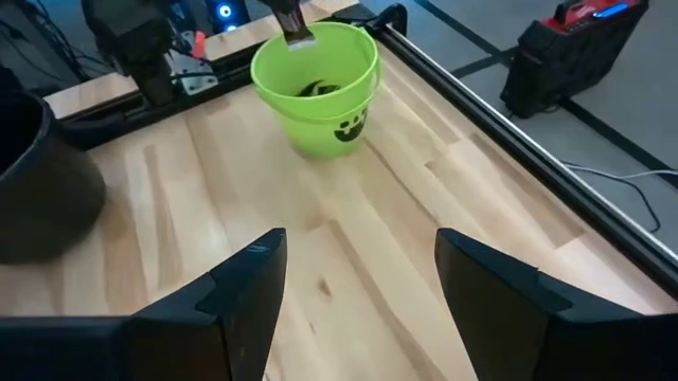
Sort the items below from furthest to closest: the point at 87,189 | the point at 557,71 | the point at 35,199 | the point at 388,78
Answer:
the point at 557,71 > the point at 388,78 > the point at 87,189 > the point at 35,199

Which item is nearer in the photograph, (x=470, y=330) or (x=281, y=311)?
(x=470, y=330)

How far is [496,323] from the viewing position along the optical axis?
7.7cm

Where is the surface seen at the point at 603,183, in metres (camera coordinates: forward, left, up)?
(1.365, -1.064, 0.022)

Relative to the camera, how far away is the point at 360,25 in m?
0.60

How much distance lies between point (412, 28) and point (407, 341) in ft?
7.18

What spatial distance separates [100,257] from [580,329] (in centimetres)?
48.0

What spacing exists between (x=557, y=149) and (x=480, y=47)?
2.660ft

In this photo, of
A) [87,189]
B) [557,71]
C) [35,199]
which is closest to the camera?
[35,199]

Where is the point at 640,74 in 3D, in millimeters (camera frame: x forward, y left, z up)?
(1703, -1512, 571)

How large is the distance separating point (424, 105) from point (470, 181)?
5.76 inches

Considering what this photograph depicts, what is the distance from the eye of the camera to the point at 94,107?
1.815ft

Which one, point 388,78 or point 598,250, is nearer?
point 598,250

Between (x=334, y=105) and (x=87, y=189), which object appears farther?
(x=87, y=189)

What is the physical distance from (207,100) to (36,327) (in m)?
0.58

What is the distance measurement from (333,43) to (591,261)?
0.39 meters

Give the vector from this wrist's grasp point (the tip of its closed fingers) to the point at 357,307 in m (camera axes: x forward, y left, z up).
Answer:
(0.233, -0.010, -0.099)

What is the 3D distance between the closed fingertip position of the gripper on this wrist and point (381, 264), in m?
0.27

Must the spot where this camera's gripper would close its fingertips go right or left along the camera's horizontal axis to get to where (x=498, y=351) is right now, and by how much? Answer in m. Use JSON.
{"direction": "right", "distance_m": 0.026}

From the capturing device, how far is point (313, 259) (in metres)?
0.38

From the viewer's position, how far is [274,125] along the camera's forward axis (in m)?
0.51

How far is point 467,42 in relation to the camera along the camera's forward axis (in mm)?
1994

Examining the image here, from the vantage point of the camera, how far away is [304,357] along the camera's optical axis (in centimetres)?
32.0

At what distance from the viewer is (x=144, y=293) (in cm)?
37.4

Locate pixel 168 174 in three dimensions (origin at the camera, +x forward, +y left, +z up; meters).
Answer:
(0.475, 0.232, 0.021)

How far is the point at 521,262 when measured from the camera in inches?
3.24

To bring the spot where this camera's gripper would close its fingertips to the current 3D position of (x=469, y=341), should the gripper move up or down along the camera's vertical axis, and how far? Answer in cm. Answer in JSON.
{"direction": "down", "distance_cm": 2.1}
